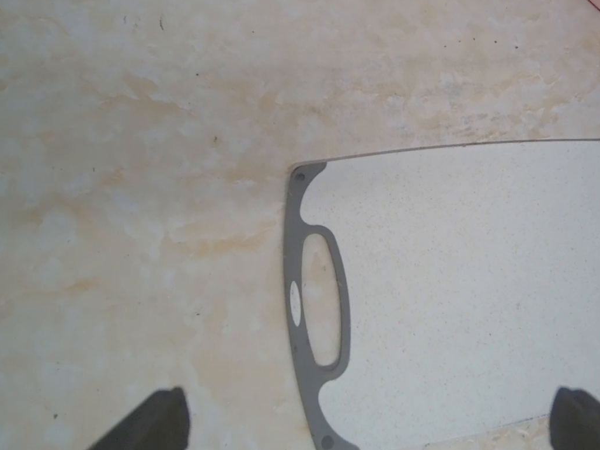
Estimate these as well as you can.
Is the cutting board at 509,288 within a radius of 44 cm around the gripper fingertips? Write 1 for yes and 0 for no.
1
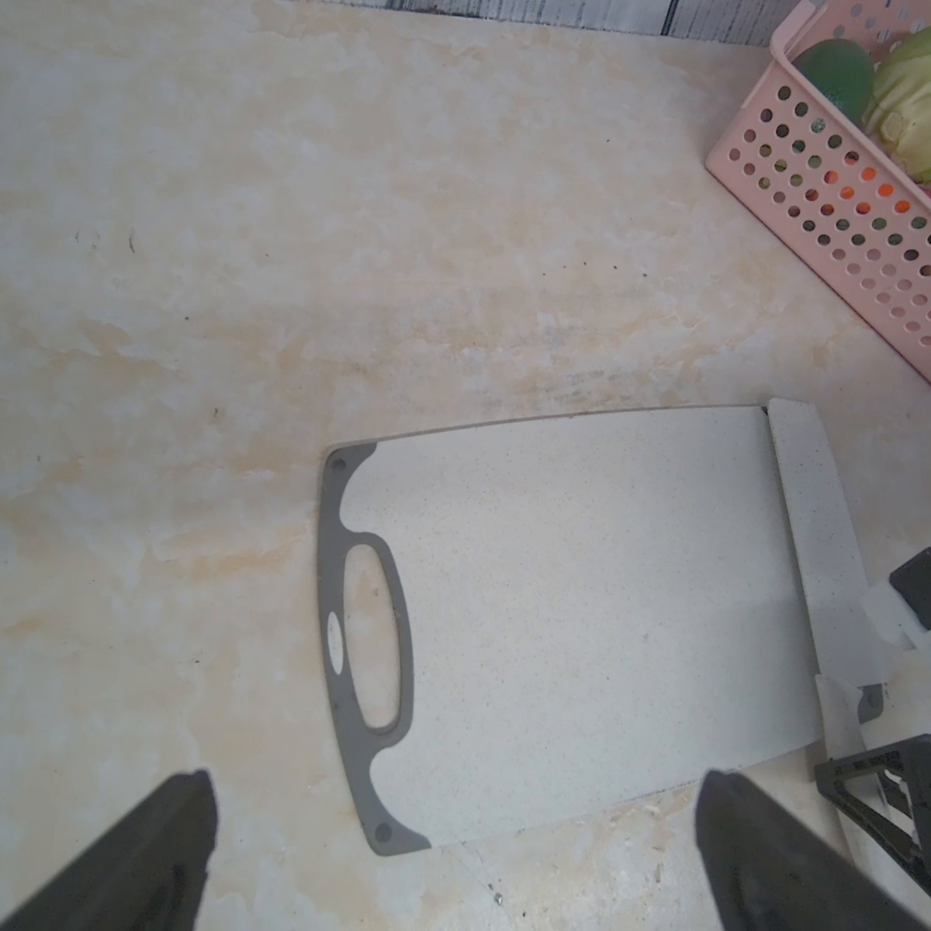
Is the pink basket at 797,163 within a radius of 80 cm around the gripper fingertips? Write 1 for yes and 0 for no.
1
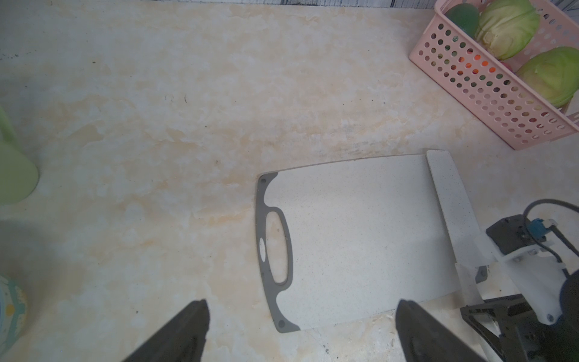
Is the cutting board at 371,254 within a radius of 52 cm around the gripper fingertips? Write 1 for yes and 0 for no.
1
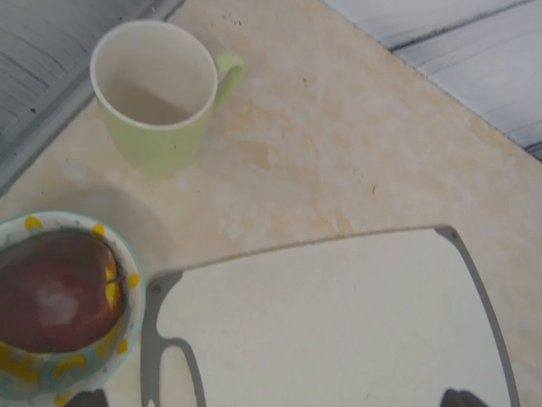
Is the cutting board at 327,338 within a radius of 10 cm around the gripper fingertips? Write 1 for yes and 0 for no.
0
